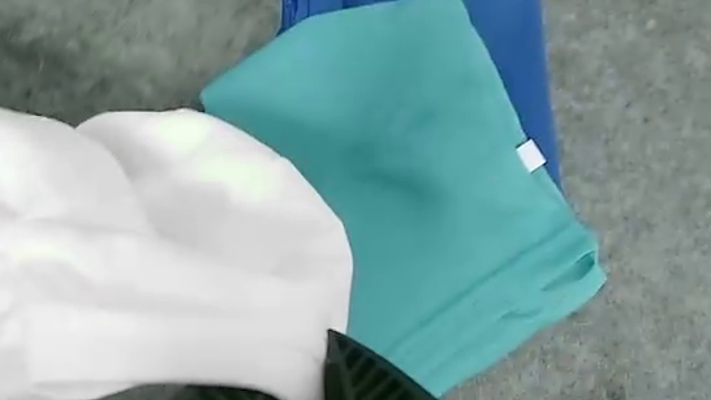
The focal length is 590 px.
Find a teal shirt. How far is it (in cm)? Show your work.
Location: (435, 196)
Endpoints: (310, 17), (518, 345)
Apparent size = sqrt((518 - 310)**2 + (345 - 17)**2) = 388 px
True size ~ 17.1 cm
Depth = focal length * true size / apparent size = 590 * 17.1 / 388 = 26.0 cm
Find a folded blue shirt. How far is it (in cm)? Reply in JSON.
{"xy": [501, 13], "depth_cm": 30.3}
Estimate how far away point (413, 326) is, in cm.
25.9
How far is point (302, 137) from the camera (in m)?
0.252
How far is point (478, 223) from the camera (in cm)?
26.6
